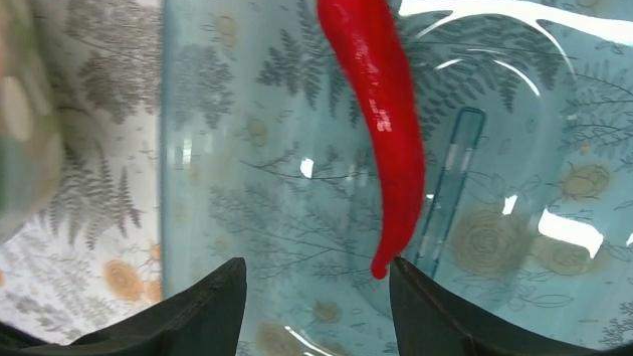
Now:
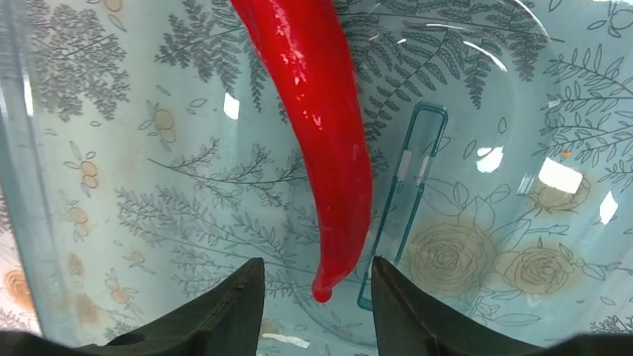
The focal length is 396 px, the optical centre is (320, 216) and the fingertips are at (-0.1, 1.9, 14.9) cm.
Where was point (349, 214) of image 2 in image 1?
[406, 204]
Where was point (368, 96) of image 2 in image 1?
[421, 105]
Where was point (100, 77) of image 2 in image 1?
[211, 96]
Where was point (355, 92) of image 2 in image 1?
[413, 103]
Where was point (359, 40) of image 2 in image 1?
[415, 62]
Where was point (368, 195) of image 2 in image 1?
[421, 187]
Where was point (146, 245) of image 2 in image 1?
[228, 235]
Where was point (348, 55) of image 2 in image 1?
[409, 74]
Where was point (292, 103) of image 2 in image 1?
[369, 112]
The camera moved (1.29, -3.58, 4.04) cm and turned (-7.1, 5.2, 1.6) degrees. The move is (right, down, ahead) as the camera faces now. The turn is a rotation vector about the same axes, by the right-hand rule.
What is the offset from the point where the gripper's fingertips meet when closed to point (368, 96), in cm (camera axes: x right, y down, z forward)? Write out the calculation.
Same point in image 1: (421, 105)
Lens distortion: small
With the camera's turn undone = (421, 105) rotated by (7.1, -5.2, -1.6) degrees = (383, 50)
Parallax in y = 50 - 96 = -46 px
Pixels from centre = 50 - 216 = -166 px
Depth = (focal length * move down - pixels from centre * move ahead) / parallax = (396 * (-3.58) - (-166) * 4.04) / (-46) = (-1417.68 - (-670.64)) / (-46) = -747.04 / (-46) = 16.2 cm
Right of the camera = (x - centre x) * depth / focal length = (368 - 320) * 16.2 / 396 = 2.0 cm
Down from the camera = (y - centre y) * depth / focal length = (96 - 216) * 16.2 / 396 = -4.9 cm
From the fingertips = (right, down, depth) - fingertips = (2.0, -4.9, 16.2) - (-0.1, 1.9, 14.9) = (2.1, -6.8, 1.3) cm
Would closing now pinch that exact spot? no
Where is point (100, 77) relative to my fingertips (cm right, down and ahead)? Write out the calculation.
Same point in image 1: (211, 96)
Lens distortion: small
With the camera's turn undone = (211, 96) rotated by (7.1, -5.2, -1.6) degrees = (161, 39)
Parallax in x = 161 - 100 = 61 px
Pixels from centre = 161 - 320 = -159 px
Depth = (focal length * move right - pixels from centre * move ahead) / parallax = (396 * 1.29 - (-159) * 4.04) / 61 = (510.84 - (-642.36)) / 61 = 1153.2 / 61 = 18.9 cm
Right of the camera = (x - centre x) * depth / focal length = (100 - 320) * 18.9 / 396 = -10.5 cm
Down from the camera = (y - centre y) * depth / focal length = (77 - 216) * 18.9 / 396 = -6.6 cm
From the fingertips = (right, down, depth) - fingertips = (-10.5, -6.6, 18.9) - (-0.1, 1.9, 14.9) = (-10.4, -8.5, 4.0) cm
Would closing now pinch that exact spot? no
